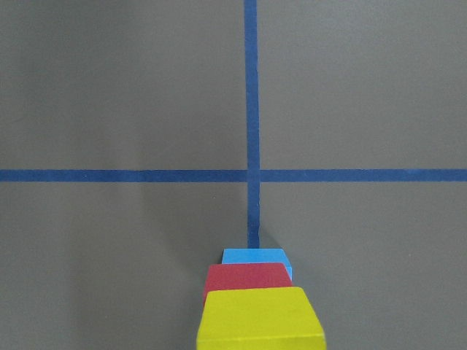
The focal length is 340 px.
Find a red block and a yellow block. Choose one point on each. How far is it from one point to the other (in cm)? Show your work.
Red block: at (268, 275), depth ≈ 20.3 cm
Yellow block: at (261, 319), depth ≈ 14.3 cm
Offset in the image plane ≈ 0.9 cm
Depth offset = 20.3 − 14.3 = 6.0 cm
Distance = √(offset in the image plane² + depth offset²) = √(0.9² + 6.0²) = 6.1 cm
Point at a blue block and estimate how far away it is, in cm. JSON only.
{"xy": [234, 255], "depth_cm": 26.4}
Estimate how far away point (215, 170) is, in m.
0.275
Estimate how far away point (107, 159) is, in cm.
27.6
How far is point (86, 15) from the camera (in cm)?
26.9
